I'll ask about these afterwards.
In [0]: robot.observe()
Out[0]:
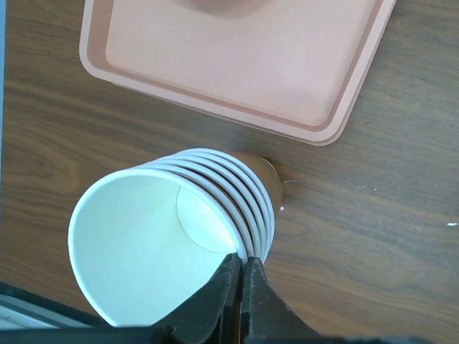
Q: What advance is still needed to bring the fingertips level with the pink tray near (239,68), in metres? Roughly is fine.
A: approximately 0.19 m
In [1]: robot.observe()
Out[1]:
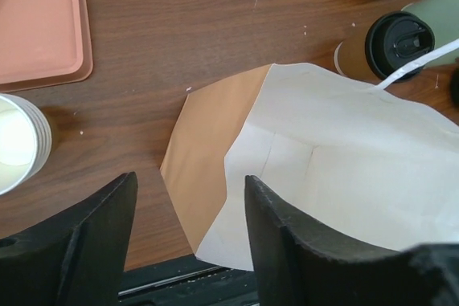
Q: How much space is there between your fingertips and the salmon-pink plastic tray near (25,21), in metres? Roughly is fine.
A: approximately 0.34 m
